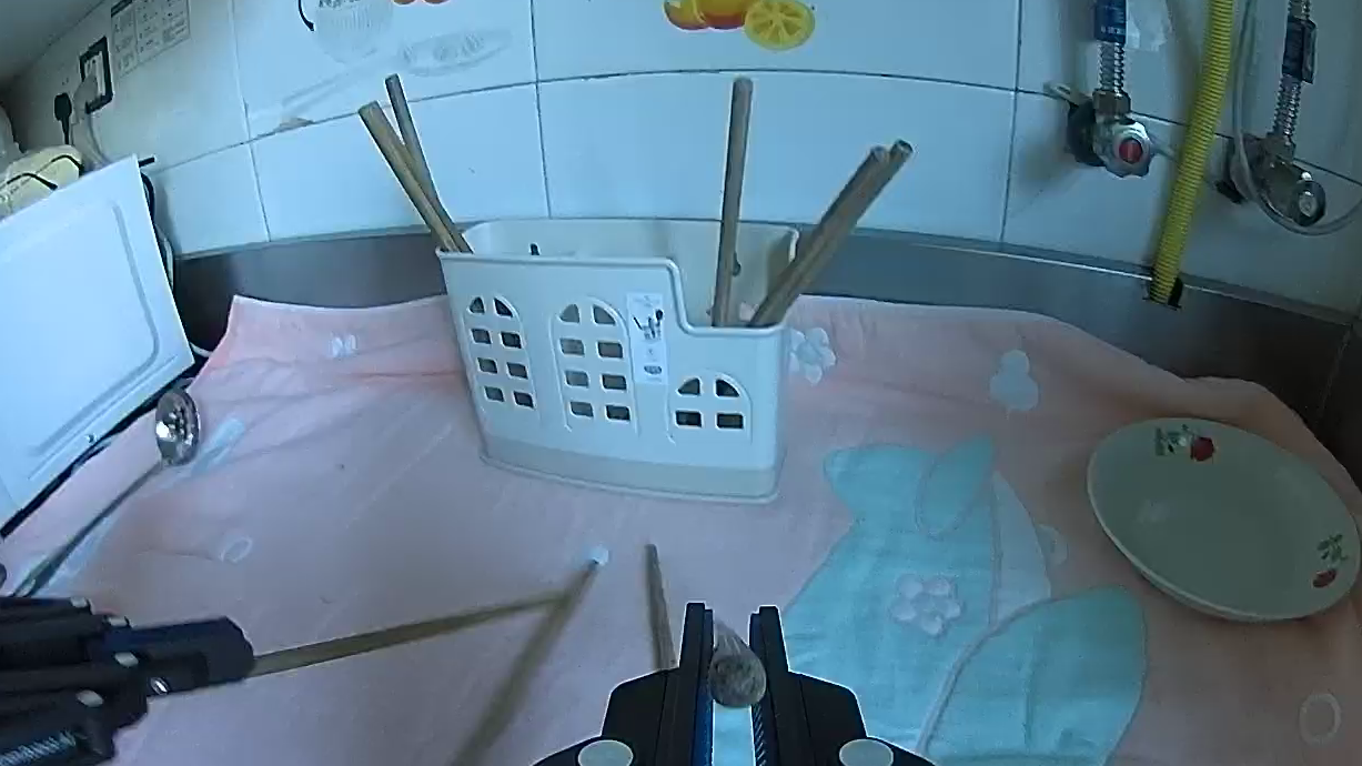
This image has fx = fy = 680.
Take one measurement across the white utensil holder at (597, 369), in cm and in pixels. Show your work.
Real size ~ 15.4 cm
Edge pixels: (608, 485), (616, 220)
Apparent size = sqrt((616 - 608)**2 + (485 - 220)**2) = 265 px
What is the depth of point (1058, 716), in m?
0.26
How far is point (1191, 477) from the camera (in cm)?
36.4
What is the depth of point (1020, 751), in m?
0.24
